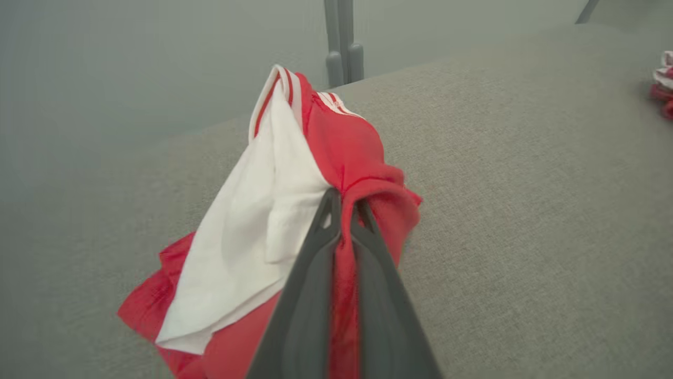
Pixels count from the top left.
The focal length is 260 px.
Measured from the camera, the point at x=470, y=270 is 19.4 centimetres away.
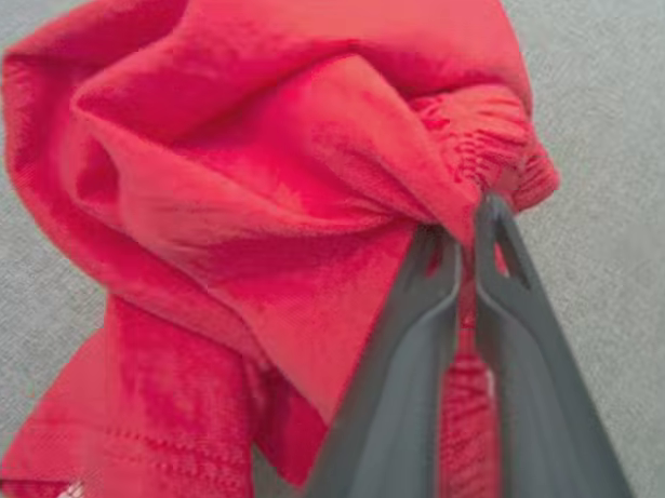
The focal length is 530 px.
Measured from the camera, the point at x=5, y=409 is 21.5 centimetres away.
